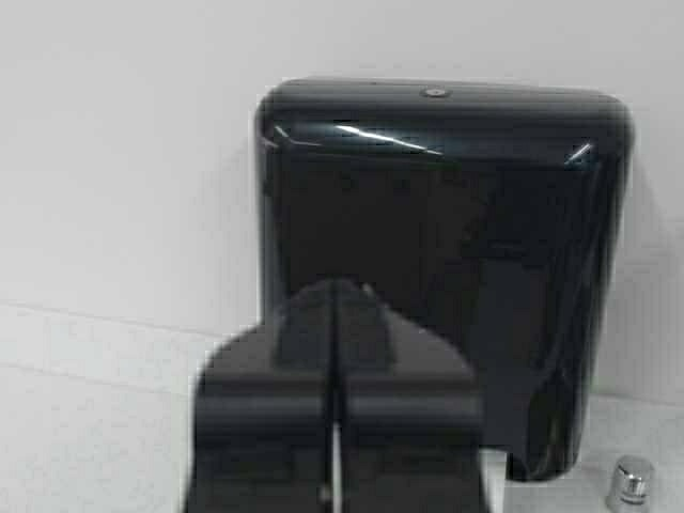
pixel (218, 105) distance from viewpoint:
75.2 cm
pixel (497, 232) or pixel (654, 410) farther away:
pixel (654, 410)
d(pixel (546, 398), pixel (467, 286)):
12.2 cm
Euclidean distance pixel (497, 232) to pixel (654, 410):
34.0 cm
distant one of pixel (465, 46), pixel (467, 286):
pixel (465, 46)
